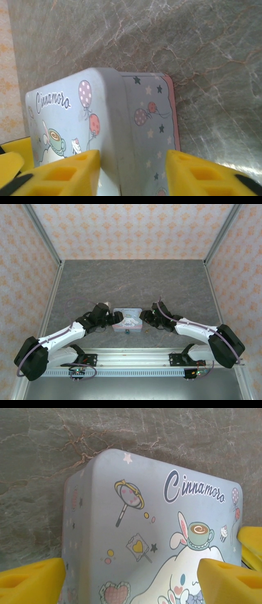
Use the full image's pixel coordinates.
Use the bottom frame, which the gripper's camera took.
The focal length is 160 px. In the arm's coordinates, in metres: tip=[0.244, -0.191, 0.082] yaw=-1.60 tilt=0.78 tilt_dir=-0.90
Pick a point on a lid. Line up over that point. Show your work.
Lid: at (164, 530)
Going straight down, the gripper lands at: (131, 565)
Error right in the image ≈ 0.024 m
Error up in the image ≈ 0.019 m
Image right, in the arm's axes = (cos(yaw), sin(yaw)) = (cos(-1.60), sin(-1.60)) = (-0.029, -1.000)
Image up, in the arm's axes = (-sin(yaw), cos(yaw)) = (1.000, -0.029)
Move = error right × image right + error up × image up = 0.024 × (-0.029, -1.000) + 0.019 × (1.000, -0.029) = (0.018, -0.025) m
Target = tip + move = (0.244, -0.191) + (0.018, -0.025) = (0.262, -0.216) m
Distance to move = √(0.018² + (-0.025)²) = 0.031 m
Lined up to begin with (within 0.02 m)? 0.031 ≥ 0.02, so no
